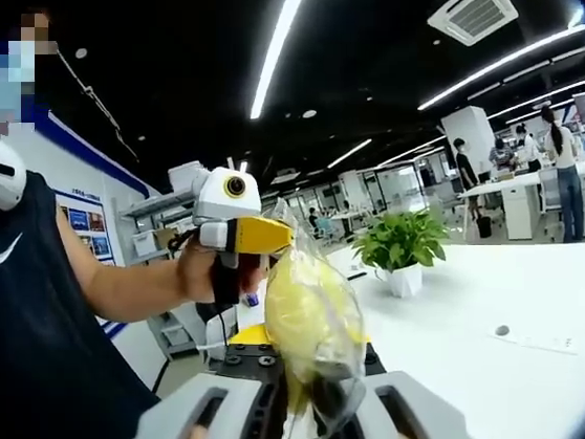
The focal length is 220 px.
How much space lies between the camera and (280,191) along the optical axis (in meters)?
5.95

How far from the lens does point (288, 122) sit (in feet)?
11.16

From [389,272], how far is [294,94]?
269.2cm

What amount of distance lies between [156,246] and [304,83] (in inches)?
102.78

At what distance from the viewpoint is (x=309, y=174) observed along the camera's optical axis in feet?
18.97

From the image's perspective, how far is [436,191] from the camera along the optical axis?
4442 millimetres

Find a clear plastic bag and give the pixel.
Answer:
[317,324]

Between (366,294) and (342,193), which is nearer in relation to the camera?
(366,294)

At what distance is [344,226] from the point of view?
5.76 m

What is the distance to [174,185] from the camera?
7.642 ft

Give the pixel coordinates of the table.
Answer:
(531,302)

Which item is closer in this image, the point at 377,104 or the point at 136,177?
the point at 136,177

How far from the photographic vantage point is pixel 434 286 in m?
0.69

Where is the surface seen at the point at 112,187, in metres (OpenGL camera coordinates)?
(-2.206, 0.410, -2.025)

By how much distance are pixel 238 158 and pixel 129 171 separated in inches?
87.80

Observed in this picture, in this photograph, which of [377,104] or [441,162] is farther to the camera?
[441,162]

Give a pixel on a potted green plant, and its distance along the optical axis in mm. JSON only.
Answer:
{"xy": [402, 247], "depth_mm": 678}

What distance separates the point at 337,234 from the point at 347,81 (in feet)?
13.09

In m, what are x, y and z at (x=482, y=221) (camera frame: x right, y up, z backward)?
(2.945, -0.012, -2.493)

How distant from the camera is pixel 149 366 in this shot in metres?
1.51
